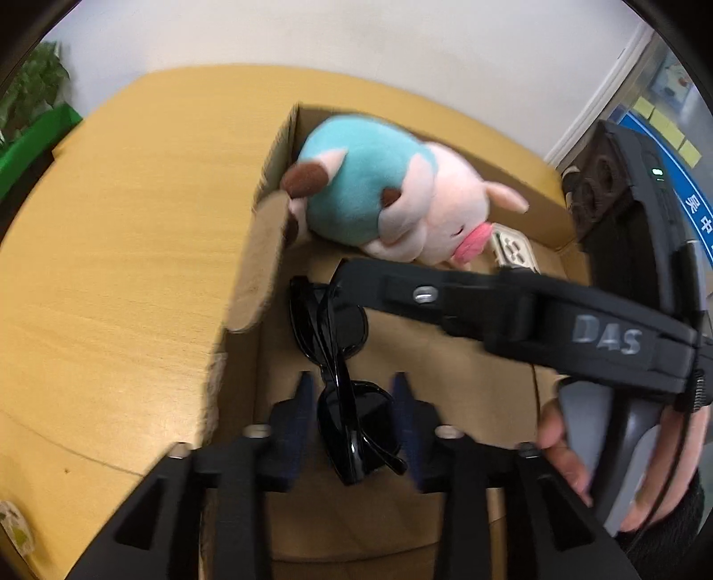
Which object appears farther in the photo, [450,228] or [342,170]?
[450,228]

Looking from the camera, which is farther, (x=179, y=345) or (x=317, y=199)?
(x=317, y=199)

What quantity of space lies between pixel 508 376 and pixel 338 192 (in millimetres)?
214

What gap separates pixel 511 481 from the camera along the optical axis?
6.2 cm

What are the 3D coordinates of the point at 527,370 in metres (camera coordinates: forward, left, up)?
(0.231, -0.176, -0.064)

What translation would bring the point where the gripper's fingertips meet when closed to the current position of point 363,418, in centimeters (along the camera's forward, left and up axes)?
(1.9, -0.6, -2.9)

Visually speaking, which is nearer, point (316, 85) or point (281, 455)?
point (281, 455)

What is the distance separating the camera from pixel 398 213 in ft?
0.594

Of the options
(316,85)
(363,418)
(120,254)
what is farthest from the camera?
(316,85)

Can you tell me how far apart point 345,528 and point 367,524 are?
15 mm

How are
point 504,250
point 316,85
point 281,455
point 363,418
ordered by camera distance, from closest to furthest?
1. point 281,455
2. point 363,418
3. point 504,250
4. point 316,85

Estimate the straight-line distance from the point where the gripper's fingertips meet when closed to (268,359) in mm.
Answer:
68

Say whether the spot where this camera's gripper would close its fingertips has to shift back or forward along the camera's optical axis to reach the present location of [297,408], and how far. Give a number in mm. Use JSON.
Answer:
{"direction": "back", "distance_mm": 36}

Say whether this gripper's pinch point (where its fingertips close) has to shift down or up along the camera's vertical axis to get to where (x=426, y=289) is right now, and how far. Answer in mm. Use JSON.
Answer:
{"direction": "up", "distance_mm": 42}

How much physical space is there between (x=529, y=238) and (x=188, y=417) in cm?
46.3

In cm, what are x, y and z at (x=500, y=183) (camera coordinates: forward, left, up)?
(27.2, -17.7, 15.0)

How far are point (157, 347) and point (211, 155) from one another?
23.0cm

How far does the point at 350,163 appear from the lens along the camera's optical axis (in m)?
0.166

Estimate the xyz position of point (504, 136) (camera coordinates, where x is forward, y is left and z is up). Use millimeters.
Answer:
(655, -487, 548)

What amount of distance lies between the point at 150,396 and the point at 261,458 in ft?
0.415

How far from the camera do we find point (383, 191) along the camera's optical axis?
17.6cm

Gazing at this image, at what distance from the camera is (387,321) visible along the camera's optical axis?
0.687ft

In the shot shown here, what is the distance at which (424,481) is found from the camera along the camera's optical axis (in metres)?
0.066

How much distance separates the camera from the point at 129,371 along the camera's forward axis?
141mm

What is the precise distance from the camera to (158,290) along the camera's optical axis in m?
0.173

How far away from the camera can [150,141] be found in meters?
0.244

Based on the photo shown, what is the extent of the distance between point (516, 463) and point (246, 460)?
81 mm
